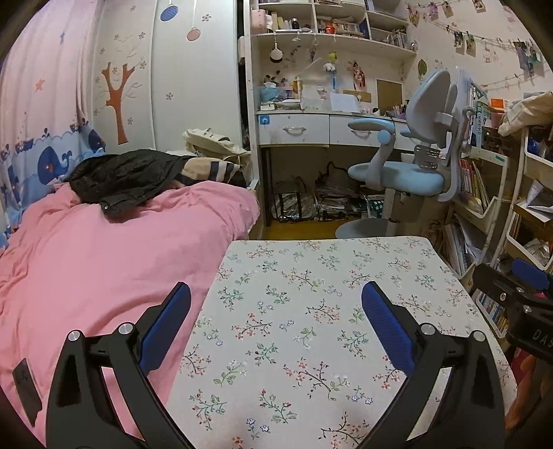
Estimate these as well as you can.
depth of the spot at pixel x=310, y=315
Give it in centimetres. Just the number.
30.7
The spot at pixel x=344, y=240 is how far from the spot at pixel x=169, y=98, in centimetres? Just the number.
126.4
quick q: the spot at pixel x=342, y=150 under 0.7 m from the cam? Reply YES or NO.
NO
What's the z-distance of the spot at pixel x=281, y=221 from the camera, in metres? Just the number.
1.575
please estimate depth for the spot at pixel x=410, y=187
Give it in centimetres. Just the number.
62.4
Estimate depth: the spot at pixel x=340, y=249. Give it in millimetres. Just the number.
467
